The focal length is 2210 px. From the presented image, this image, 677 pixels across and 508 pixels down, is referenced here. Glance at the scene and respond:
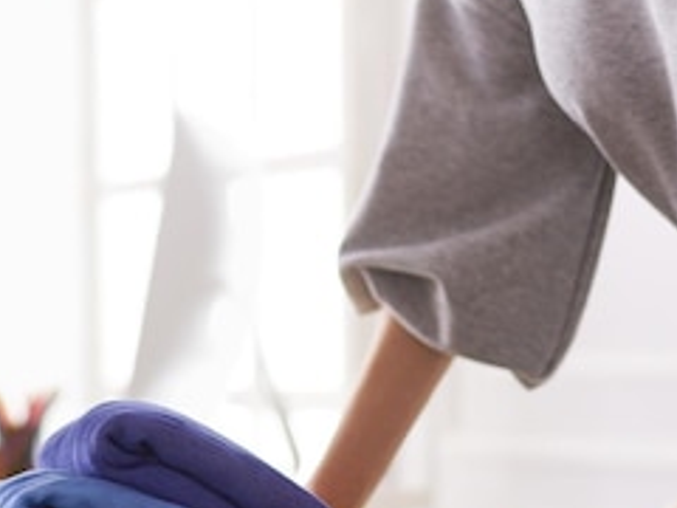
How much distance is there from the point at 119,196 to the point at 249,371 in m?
0.90

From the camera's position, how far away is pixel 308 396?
3594 millimetres

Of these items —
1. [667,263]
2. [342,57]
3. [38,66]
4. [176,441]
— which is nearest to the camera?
[176,441]

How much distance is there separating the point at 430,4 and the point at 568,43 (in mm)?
193

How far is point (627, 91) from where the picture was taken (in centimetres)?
152

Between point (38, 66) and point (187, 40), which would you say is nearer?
point (187, 40)

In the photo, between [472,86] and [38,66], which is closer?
[472,86]

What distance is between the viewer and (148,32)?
440 cm

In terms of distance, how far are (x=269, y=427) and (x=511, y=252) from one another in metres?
2.21

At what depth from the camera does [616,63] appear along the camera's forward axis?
4.97 feet

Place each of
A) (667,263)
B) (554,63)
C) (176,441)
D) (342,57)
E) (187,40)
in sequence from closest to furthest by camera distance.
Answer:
(176,441) → (554,63) → (667,263) → (342,57) → (187,40)

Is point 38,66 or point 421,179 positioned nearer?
point 421,179

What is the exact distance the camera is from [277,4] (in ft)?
12.3

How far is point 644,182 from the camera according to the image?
5.23ft

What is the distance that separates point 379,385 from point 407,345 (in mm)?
41

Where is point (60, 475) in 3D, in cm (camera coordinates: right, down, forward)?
(-15, 12, 123)

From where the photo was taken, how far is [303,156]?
359cm

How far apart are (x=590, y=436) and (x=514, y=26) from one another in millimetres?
1302

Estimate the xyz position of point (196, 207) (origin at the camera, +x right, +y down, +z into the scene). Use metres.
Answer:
(-0.16, -0.05, 2.45)

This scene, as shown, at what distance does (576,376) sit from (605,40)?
1.41 metres

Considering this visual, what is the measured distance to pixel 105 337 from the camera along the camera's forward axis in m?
4.59

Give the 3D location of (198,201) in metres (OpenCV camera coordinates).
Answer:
(-0.16, -0.06, 2.45)

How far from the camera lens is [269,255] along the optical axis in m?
3.69
